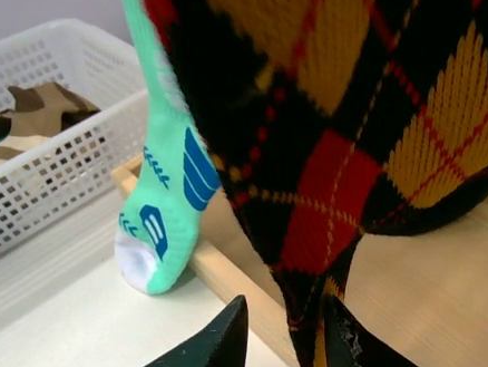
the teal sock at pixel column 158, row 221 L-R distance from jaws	left 11cm
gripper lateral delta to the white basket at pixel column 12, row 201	left 26cm
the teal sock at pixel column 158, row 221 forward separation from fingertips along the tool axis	17cm
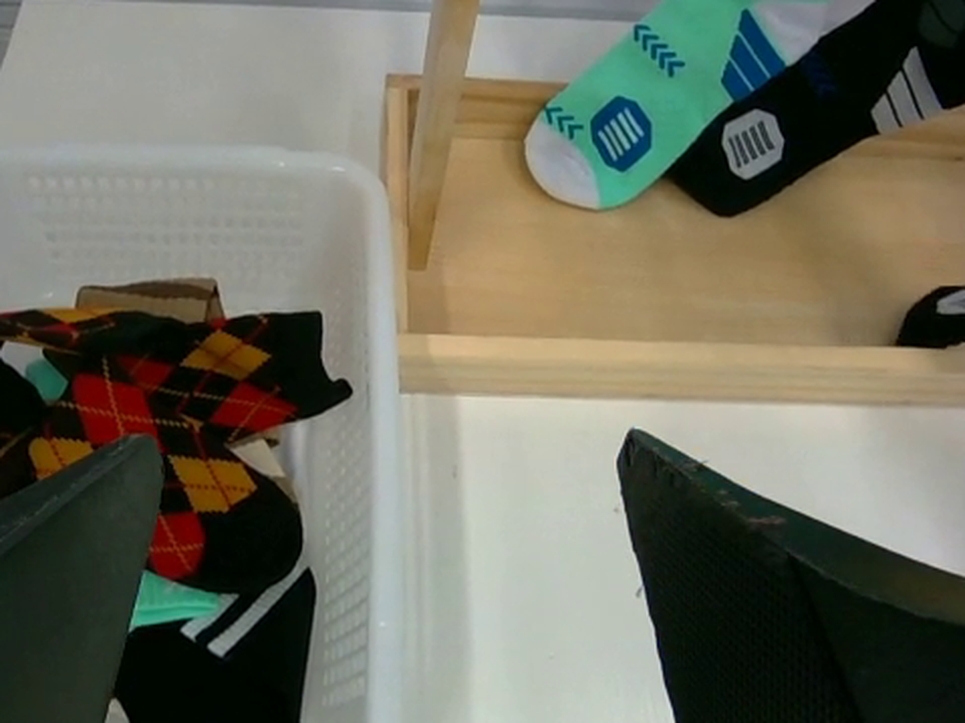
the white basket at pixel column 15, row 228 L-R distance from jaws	left 22cm
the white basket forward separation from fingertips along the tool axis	28cm
